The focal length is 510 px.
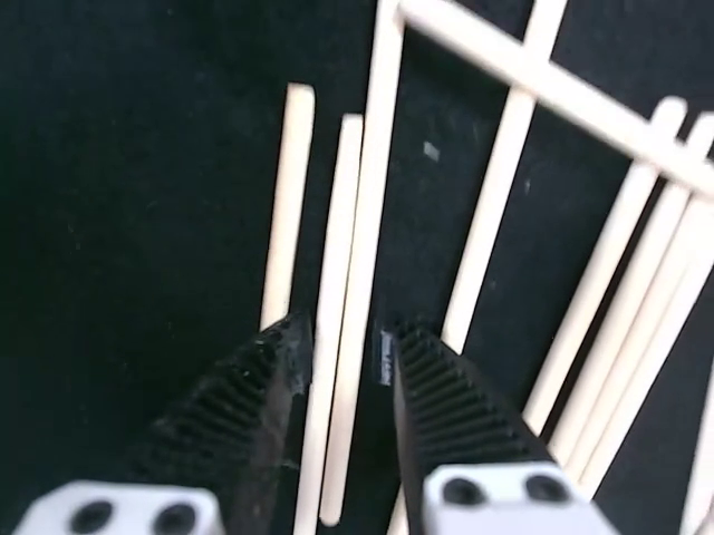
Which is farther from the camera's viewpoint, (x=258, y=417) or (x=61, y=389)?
(x=61, y=389)

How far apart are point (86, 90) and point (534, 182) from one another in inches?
3.82

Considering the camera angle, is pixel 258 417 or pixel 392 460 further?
pixel 392 460

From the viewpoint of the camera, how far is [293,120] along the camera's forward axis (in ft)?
0.35

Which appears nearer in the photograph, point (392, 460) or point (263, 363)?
point (263, 363)

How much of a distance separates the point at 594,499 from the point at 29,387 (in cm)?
15.1

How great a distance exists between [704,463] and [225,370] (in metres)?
0.13

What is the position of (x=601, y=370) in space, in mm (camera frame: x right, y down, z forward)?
(61, 27, 124)

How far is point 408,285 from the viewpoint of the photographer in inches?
4.71

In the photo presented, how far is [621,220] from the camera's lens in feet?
0.37

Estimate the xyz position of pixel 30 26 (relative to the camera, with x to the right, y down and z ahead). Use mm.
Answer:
(-64, -47, 101)

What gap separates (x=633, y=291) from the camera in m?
0.12

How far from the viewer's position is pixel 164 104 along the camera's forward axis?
10.6 cm

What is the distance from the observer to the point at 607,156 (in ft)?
0.36

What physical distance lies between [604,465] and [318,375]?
79mm

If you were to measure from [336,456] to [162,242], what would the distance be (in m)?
0.07

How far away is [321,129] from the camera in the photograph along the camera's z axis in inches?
4.26

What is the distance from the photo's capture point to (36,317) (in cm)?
12.0

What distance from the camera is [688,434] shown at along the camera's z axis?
0.13 m

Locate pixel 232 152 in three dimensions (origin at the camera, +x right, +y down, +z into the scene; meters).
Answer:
(-0.025, -0.023, 0.109)
